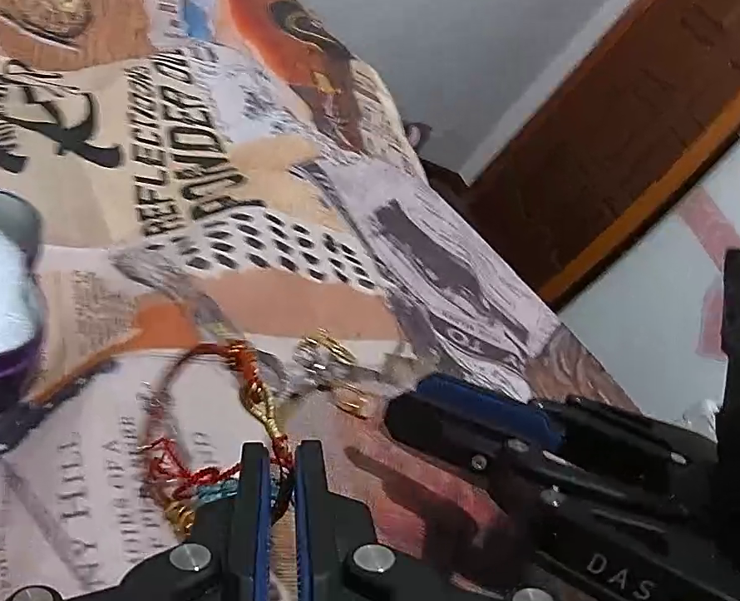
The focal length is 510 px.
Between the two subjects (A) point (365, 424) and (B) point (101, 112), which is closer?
(A) point (365, 424)

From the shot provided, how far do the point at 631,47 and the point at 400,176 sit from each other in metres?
1.914

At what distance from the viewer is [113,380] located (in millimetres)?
161

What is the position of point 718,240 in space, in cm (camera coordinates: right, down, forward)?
(87.2, -15.7, 104.4)

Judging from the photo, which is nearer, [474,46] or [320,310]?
[320,310]

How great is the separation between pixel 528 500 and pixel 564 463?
2.5 cm

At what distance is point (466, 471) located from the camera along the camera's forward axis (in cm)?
15.8

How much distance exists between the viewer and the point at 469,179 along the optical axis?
7.960 feet

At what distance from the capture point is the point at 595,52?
6.220 feet

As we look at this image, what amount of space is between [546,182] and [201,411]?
2151 mm

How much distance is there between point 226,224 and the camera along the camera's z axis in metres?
0.254

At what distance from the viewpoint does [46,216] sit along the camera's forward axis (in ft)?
0.755

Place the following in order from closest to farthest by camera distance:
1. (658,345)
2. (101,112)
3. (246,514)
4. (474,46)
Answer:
1. (246,514)
2. (101,112)
3. (658,345)
4. (474,46)

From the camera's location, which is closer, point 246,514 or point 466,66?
point 246,514

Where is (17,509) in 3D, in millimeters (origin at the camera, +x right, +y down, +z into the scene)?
(-107, 65, 120)

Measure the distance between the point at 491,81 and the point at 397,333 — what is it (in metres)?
2.057

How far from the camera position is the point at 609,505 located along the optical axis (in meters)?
0.126

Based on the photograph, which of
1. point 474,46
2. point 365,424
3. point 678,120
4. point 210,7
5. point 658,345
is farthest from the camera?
point 474,46

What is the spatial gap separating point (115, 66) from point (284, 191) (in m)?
0.289

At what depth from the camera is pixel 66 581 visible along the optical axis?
0.103 metres

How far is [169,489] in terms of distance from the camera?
0.141 metres

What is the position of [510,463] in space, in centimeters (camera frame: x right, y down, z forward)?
(4.3, 4.7, 14.4)

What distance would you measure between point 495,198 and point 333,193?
81.57 inches
